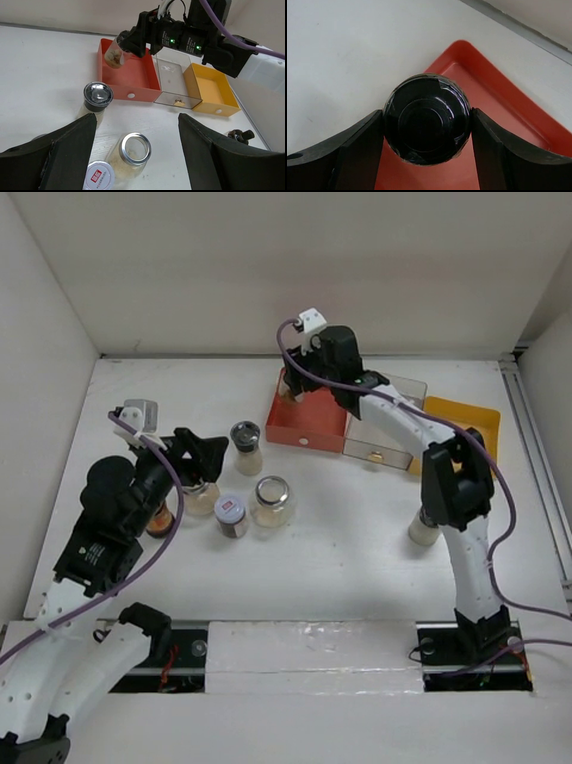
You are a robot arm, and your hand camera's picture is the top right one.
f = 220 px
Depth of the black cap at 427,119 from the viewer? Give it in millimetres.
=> 127 millimetres.
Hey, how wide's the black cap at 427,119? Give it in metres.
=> 0.052 metres.
